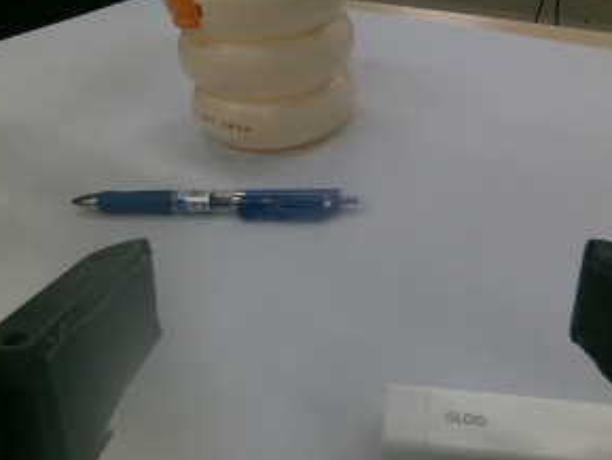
(1) How far is the point at x=339, y=454 to the white glue stick at x=519, y=435? (Unit: inches) Round it. Digits only.
Solution: 2
(2) How far is the point at x=545, y=160 to the point at x=229, y=437? (Unit: inches) Round it. Digits only.
Solution: 8
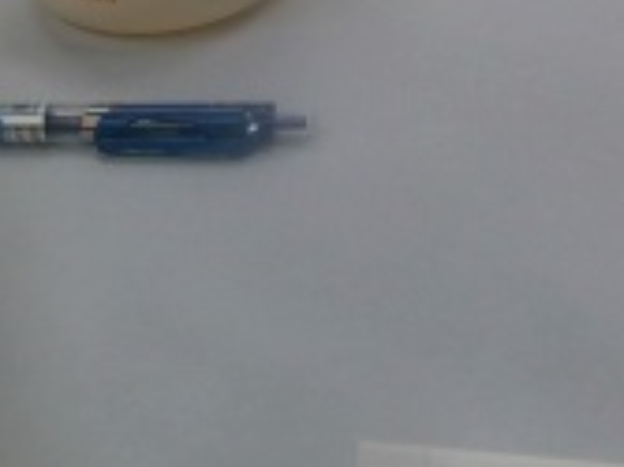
(3) How far is the point at x=409, y=330 to the point at x=162, y=199? (Unit: inches) Round it. Digits only.
Solution: 3
(4) How far is the point at x=554, y=442 to the point at x=420, y=151? (Unit: inches) Round it. Digits only.
Solution: 3
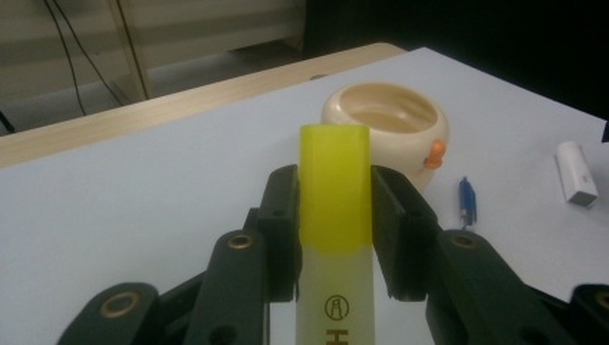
(5) How far is the point at x=175, y=134 to the highlighter at x=333, y=237? (Unit: inches) Round it. Digits only.
Solution: 13
(6) How far is the point at x=546, y=235 to the point at x=586, y=122? (Unit: inches) Round it. Digits only.
Solution: 11
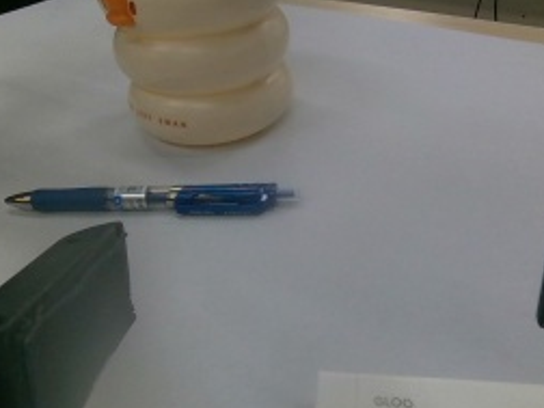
(7) How far is the point at x=152, y=72 to the point at x=238, y=400? (Unit: inches) Round it. Digits only.
Solution: 7
(8) How far is the point at x=229, y=134 to the point at x=437, y=240? (Unit: inches) Round it. Digits only.
Solution: 5
